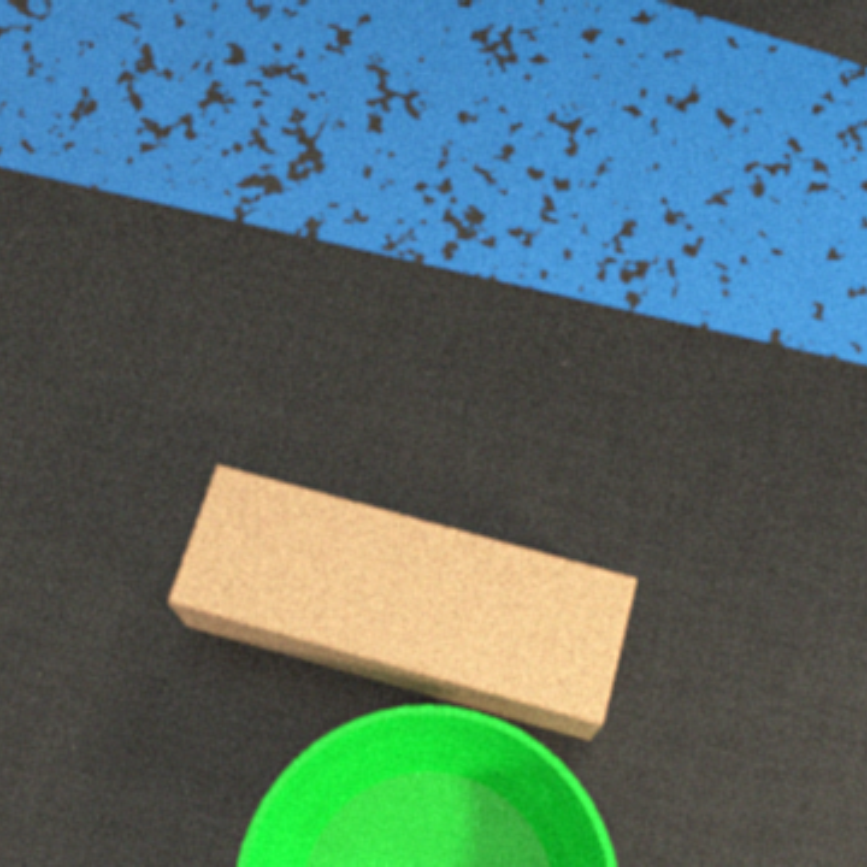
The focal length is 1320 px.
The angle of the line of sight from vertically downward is 21°.
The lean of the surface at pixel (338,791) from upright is 28°.
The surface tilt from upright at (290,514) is 90°.
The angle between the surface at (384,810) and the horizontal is 0°.
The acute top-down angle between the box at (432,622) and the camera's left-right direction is 16°.
